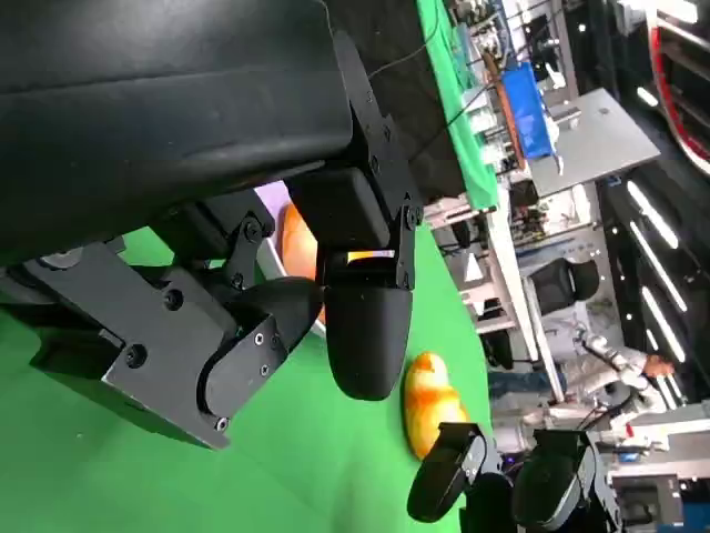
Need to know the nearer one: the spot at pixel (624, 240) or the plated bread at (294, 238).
The plated bread at (294, 238) sits closer.

